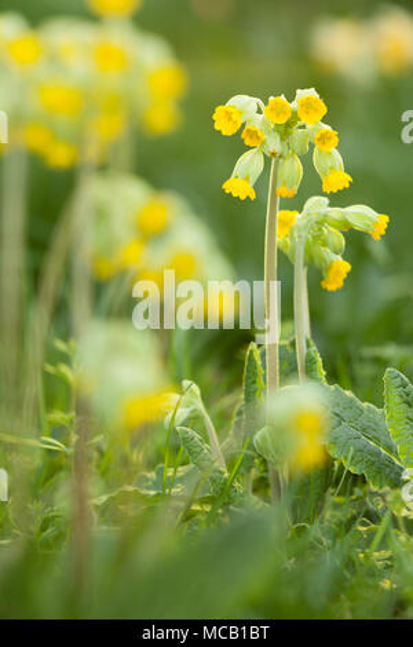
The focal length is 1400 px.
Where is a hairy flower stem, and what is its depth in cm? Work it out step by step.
Pixel: (270, 282)
Opposite edges: (270, 393), (276, 158)
Size in pixels = √((276 - 270)² + (393 - 158)²) = 235 px
Actual size ≈ 8.9 cm
Depth = focal length · actual size / size in pixels = 1400 · 8.9 / 235 = 53.0 cm
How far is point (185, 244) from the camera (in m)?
0.771
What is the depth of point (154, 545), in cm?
46.6
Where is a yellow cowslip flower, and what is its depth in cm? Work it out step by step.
Pixel: (309, 439)
Opposite edges: (306, 471), (314, 409)
Size in pixels = √((314 - 306)² + (471 - 409)²) = 63 px
Actual size ≈ 2.2 cm
Depth = focal length · actual size / size in pixels = 1400 · 2.2 / 63 = 48.9 cm
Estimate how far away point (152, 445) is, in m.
0.646
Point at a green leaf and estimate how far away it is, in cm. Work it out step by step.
Pixel: (362, 439)
Opposite edges: (326, 386), (393, 486)
Size in pixels = √((393 - 326)² + (486 - 386)²) = 120 px
Actual size ≈ 4.8 cm
Depth = focal length · actual size / size in pixels = 1400 · 4.8 / 120 = 56.0 cm
